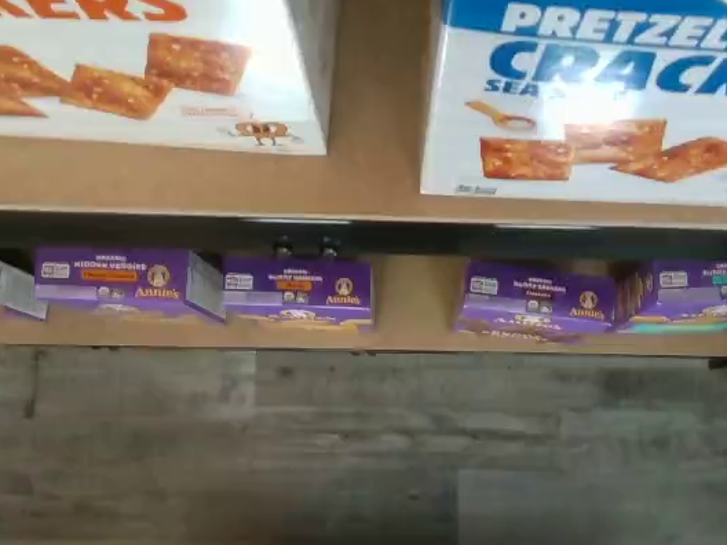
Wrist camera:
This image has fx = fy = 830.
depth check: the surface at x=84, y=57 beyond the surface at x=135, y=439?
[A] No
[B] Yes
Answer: [A]
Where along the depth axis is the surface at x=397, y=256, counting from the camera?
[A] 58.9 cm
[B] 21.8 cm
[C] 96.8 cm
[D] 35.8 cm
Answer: [C]
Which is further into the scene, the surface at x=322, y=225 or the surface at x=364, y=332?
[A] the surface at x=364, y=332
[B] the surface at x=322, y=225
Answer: [A]
